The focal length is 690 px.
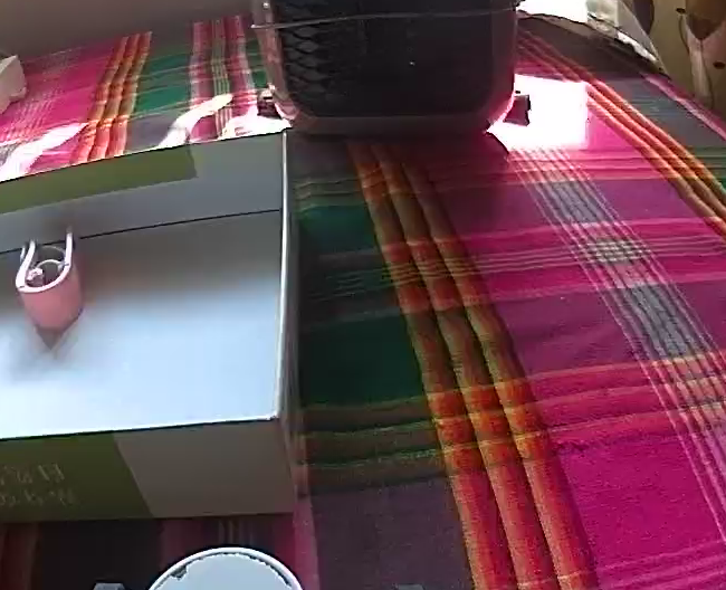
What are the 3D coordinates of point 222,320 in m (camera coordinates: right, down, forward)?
(-0.047, 0.008, 0.227)

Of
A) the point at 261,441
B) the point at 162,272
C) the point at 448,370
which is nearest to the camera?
the point at 261,441

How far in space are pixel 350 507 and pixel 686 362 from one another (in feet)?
0.391

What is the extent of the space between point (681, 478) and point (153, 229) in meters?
0.216

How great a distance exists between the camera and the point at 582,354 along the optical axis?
0.684ft

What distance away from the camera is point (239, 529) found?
0.164 m

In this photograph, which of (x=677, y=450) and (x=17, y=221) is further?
(x=17, y=221)

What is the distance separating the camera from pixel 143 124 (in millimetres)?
371

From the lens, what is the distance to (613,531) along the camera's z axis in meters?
0.159

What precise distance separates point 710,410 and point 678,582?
6.2 centimetres

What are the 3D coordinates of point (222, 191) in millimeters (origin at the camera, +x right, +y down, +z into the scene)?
(-55, -42, 271)

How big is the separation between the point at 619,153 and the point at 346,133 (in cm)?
13.3

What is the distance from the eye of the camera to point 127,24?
580 millimetres

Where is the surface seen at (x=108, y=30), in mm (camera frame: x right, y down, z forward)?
(-223, -257, 581)

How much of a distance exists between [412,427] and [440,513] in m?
0.029

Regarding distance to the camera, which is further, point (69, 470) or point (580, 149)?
point (580, 149)

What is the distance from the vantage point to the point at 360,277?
9.62 inches

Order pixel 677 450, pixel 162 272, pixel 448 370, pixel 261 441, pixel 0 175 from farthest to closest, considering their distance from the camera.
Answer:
pixel 0 175 > pixel 162 272 > pixel 448 370 > pixel 677 450 > pixel 261 441

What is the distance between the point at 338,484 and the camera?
0.175 m

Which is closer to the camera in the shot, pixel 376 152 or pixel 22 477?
pixel 22 477

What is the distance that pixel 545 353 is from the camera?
0.210 m

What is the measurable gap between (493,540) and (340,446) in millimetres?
50

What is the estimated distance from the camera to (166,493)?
0.159 meters
